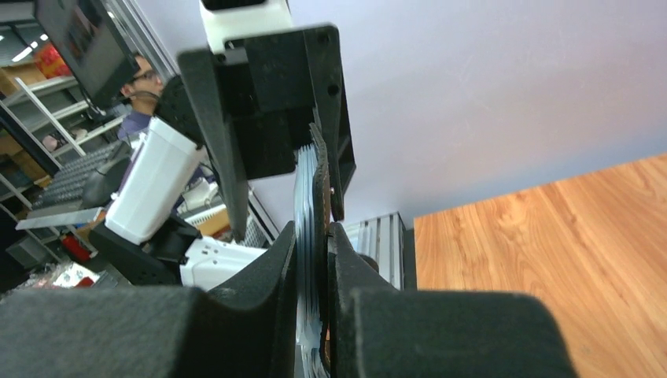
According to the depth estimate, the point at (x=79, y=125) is 3.676m from the camera.
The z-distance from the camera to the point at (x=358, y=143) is 0.684m.
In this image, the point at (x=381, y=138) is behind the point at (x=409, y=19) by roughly 0.115m.
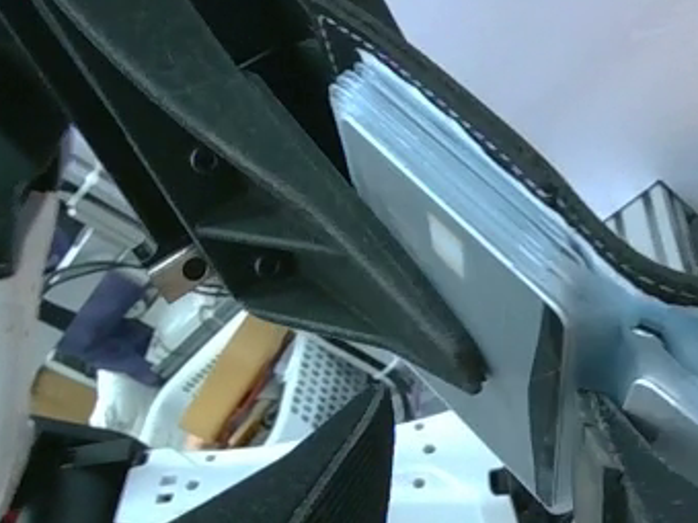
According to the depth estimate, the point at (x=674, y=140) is 0.652m from the camera.
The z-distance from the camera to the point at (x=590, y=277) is 0.131m.
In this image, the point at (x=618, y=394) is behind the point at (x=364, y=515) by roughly 0.021m.
